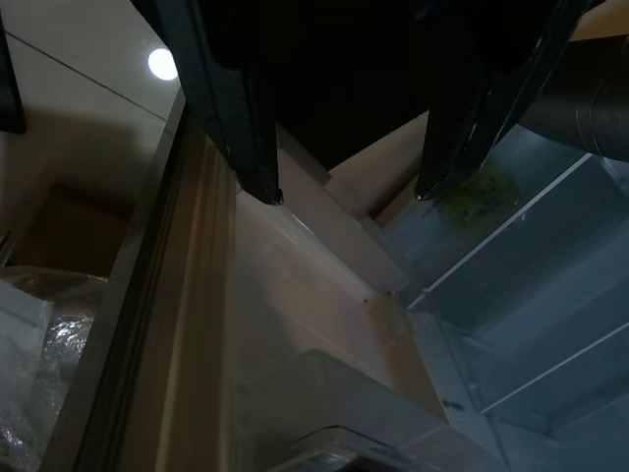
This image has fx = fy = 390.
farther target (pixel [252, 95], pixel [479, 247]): pixel [479, 247]
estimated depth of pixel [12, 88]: 72.2 cm
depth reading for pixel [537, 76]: 6.6 cm
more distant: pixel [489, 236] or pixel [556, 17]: pixel [489, 236]
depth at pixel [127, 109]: 78.8 cm
